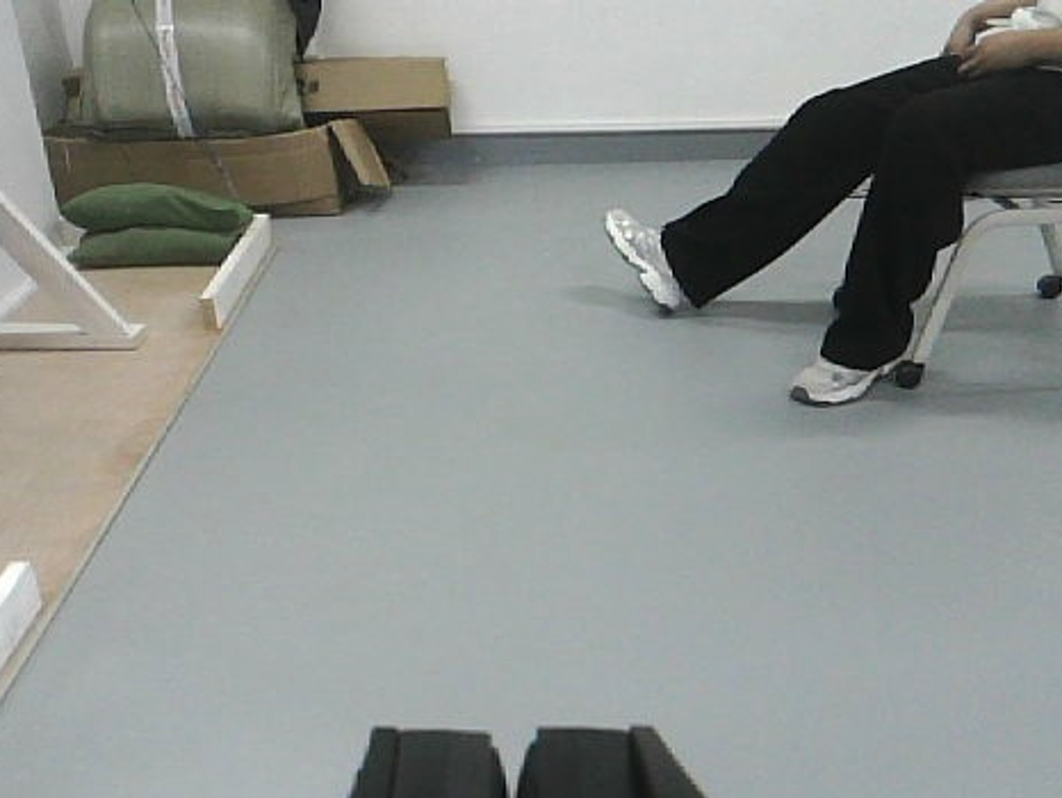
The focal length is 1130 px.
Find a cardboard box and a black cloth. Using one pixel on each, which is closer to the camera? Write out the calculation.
Cardboard box: pixel (399, 96), depth ~ 349.6 cm
Black cloth: pixel (919, 126), depth ~ 205.1 cm
Depths: 205.1 < 349.6
Answer: black cloth
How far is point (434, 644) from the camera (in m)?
1.613
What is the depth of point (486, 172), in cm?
381.1
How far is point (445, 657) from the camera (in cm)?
158.8
